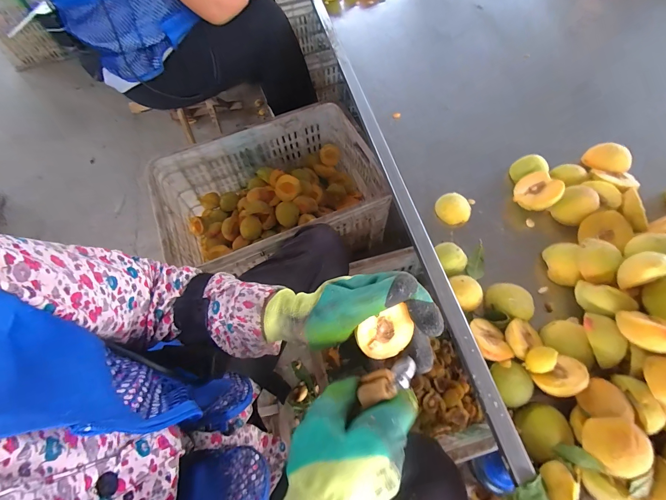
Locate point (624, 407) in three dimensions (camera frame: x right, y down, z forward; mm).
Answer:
(322, 174, 344)

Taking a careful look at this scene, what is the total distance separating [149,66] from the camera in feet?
2.536

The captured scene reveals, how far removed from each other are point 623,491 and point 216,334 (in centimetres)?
43.2

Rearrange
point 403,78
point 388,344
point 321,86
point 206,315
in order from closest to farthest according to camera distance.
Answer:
1. point 388,344
2. point 206,315
3. point 403,78
4. point 321,86

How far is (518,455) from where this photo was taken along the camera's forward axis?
32.7 cm

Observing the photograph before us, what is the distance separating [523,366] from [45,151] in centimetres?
169.6

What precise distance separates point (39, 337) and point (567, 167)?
2.307 ft

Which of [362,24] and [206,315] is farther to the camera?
[362,24]

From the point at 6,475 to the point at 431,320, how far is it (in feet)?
0.928

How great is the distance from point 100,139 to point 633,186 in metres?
1.586

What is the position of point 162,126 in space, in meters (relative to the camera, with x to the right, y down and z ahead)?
(-0.673, -0.487, 1.233)

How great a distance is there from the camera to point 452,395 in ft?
2.022

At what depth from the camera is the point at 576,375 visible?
365 millimetres

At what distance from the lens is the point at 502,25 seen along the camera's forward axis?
2.485 feet

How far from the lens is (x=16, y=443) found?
16.4 centimetres

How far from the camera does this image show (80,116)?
1.271 metres

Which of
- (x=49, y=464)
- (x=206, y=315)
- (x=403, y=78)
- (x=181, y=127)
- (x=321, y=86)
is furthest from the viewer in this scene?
(x=181, y=127)

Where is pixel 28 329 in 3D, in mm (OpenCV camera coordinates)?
(-191, 50, 195)

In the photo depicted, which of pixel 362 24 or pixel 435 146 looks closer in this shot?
pixel 435 146

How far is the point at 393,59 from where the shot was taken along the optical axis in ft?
2.379

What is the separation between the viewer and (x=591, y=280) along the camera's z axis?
0.425 metres

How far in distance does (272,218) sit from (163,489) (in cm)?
64.9

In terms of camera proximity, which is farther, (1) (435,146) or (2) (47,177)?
(2) (47,177)
